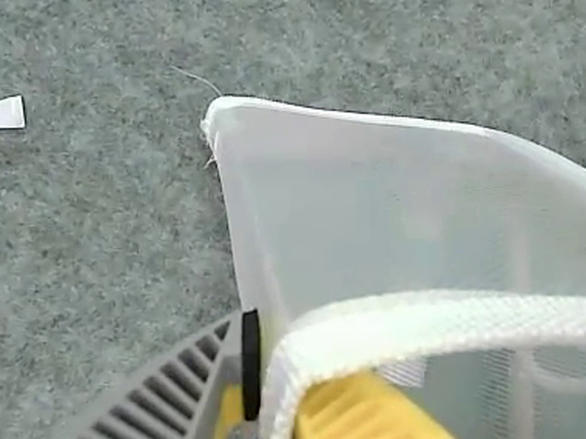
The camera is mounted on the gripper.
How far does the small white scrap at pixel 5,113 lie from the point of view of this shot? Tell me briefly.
Its depth is about 27.6cm.
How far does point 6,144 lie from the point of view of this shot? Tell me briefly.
Its depth is about 27.6cm.
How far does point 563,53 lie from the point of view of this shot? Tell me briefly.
Its depth is about 31.2cm.
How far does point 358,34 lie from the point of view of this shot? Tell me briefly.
Its depth is about 29.9cm.
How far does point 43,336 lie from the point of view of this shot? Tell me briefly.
Its depth is about 27.4cm.
